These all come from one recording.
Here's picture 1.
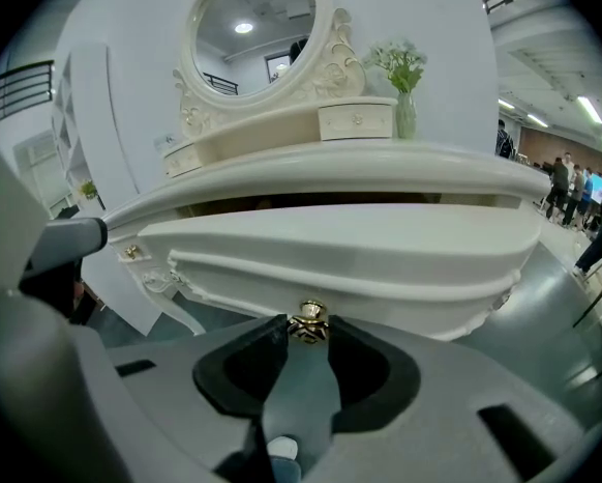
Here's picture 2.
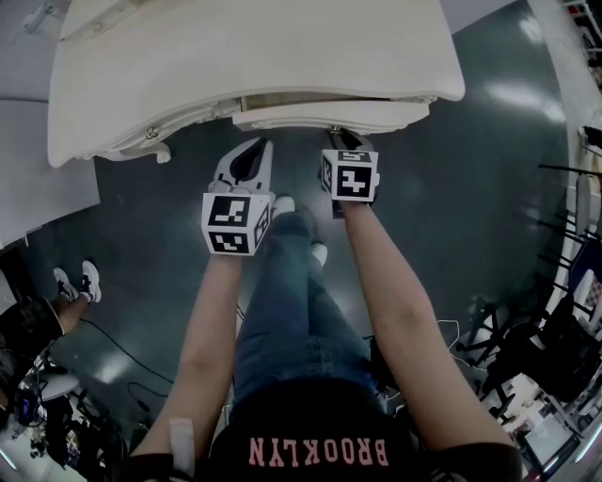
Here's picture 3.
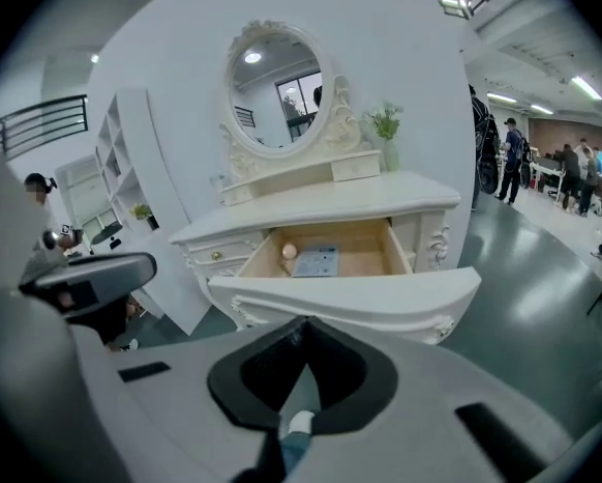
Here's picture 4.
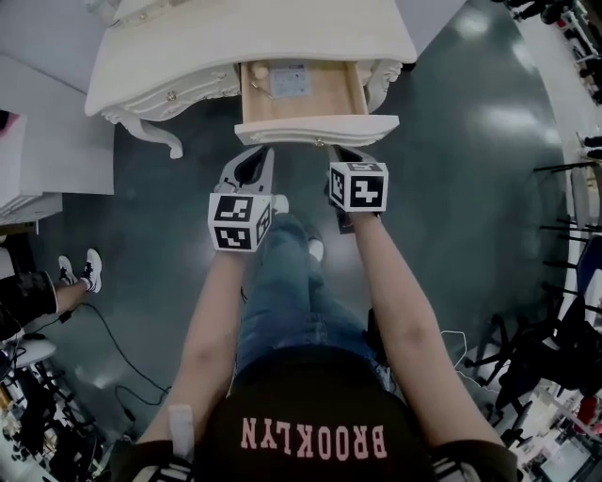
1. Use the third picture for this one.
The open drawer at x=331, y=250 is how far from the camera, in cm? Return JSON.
{"result_cm": 41.8}
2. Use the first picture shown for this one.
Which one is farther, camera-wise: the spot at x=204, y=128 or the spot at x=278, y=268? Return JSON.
{"result": "spot at x=204, y=128"}
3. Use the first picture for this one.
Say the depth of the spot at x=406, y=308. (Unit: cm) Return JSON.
{"result_cm": 8.6}
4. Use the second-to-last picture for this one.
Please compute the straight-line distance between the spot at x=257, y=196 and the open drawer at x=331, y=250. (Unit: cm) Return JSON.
{"result_cm": 48.9}
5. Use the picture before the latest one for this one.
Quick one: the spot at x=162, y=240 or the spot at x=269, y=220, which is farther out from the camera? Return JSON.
{"result": "spot at x=162, y=240"}
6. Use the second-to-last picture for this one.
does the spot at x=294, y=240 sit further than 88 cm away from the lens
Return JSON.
{"result": false}
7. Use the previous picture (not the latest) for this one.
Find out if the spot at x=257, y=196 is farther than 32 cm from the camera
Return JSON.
{"result": true}
